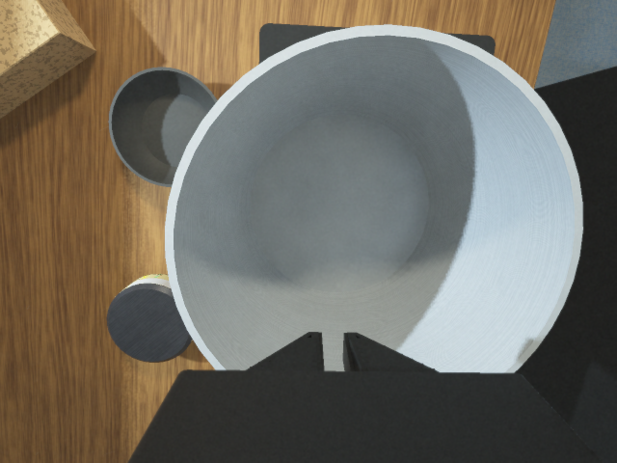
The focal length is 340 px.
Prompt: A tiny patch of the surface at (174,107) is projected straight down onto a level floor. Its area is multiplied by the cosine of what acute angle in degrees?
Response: About 0 deg.

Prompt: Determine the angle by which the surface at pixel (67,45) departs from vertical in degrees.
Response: About 0 deg.

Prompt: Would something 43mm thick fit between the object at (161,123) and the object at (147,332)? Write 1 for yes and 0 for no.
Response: 1

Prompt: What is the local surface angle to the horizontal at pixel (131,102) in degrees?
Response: About 56 deg.

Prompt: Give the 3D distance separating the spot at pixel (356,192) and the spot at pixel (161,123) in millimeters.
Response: About 196mm.

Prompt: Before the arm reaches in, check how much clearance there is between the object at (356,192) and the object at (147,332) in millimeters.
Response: About 71mm.

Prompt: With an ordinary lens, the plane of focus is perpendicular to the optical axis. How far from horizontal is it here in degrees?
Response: About 13 deg.

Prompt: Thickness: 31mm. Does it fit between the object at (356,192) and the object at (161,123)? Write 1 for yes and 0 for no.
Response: 0

